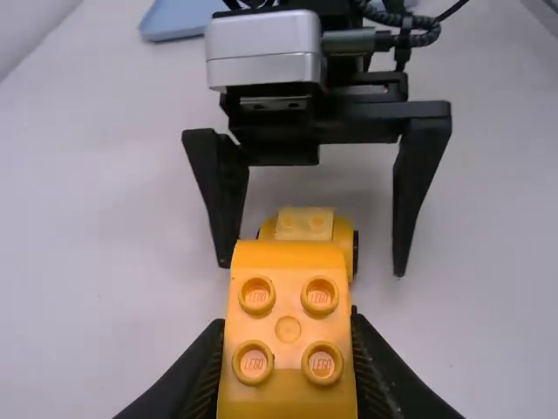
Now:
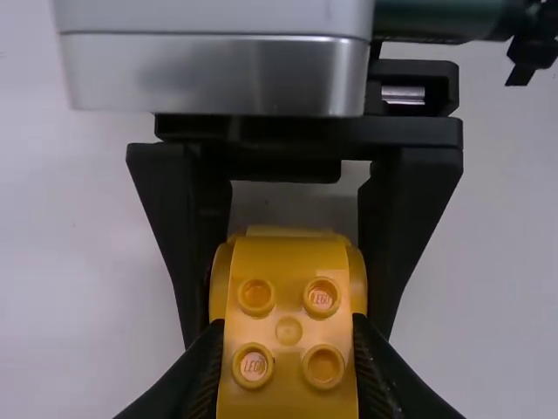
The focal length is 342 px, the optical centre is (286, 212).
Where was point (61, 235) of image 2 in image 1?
[171, 238]
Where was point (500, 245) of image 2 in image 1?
[465, 209]
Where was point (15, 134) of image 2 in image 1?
[131, 183]
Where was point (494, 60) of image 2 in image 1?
[457, 85]
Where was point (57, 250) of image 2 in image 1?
[170, 246]
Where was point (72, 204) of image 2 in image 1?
[174, 219]
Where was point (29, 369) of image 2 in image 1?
[166, 312]
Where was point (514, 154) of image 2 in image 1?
[474, 149]
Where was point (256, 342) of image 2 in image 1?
moved
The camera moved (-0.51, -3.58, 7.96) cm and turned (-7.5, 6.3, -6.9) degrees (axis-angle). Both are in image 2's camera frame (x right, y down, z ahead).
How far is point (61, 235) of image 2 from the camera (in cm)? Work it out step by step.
Same point in image 1: (171, 238)
Lens distortion: small
With the camera's turn undone = (171, 238) rotated by (7.5, -6.3, 6.9) degrees = (128, 176)
Disparity in x = 128 - 61 = 67 px
Pixels from centre = 128 - 286 = -158 px
Depth = (focal length * move right - pixels from centre * move ahead) / disparity = (342 * (-0.51) - (-158) * 7.96) / 67 = (-174.42 - (-1257.68)) / 67 = 1083.26 / 67 = 16.2 cm
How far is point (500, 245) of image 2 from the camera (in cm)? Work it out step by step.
Same point in image 1: (465, 209)
Lens distortion: small
With the camera's turn undone = (465, 209) rotated by (7.5, -6.3, 6.9) degrees = (422, 184)
Disparity in x = 422 - 500 = -78 px
Pixels from centre = 422 - 286 = 136 px
Depth = (focal length * move right - pixels from centre * move ahead) / disparity = (342 * (-0.51) - 136 * 7.96) / (-78) = (-174.42 - 1082.56) / (-78) = -1256.98 / (-78) = 16.1 cm
